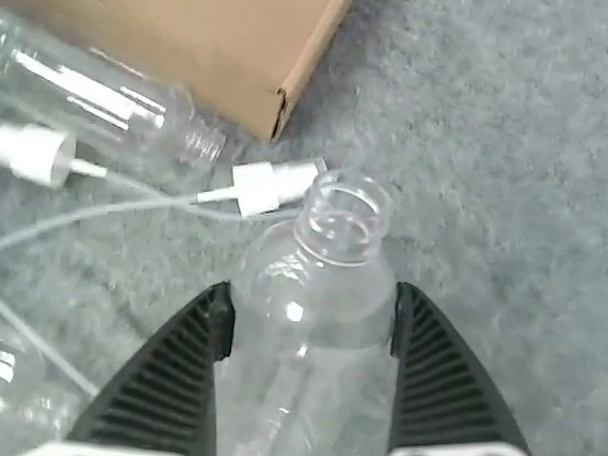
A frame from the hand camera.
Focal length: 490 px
The distance separating the surface at x=319, y=264 and the loose bottle at x=88, y=89 is roughly 17 centimeters.
In this image, the depth of the box at x=219, y=23 is roughly 25 centimeters.
The surface at x=604, y=154 has a depth from the camera of 28 centimeters.
The loose bottle at x=88, y=89 sits 24 centimeters from the camera.
Measured in 3D, the distance from the surface at x=604, y=154 to the box at x=219, y=23 is 22 centimeters.
